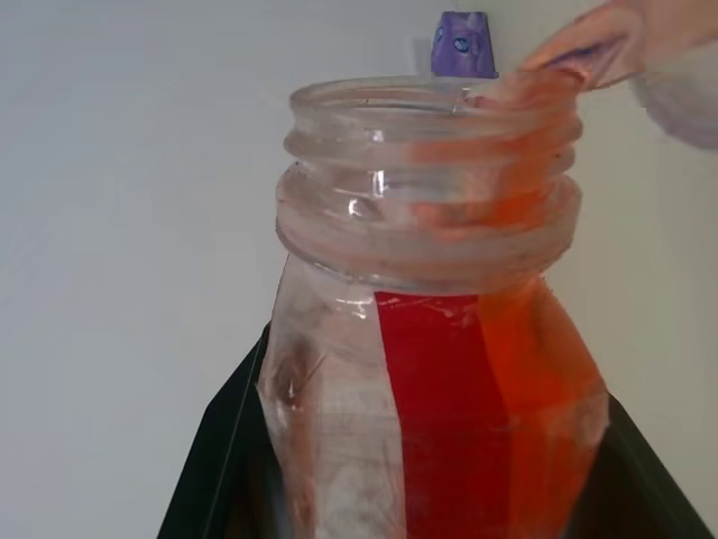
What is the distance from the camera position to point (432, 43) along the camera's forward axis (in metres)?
0.617

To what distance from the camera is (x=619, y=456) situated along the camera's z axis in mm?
67

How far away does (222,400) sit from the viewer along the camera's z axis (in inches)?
2.77
